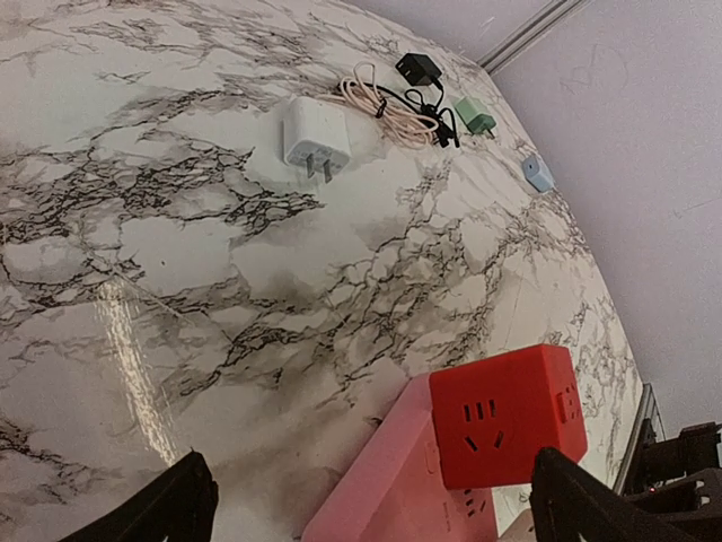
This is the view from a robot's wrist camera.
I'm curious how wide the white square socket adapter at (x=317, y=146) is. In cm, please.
4.2
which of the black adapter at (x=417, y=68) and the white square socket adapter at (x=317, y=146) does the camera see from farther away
black adapter
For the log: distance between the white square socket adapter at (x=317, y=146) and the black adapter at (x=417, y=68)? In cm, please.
24.9
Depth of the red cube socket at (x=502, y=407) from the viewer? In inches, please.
5.9
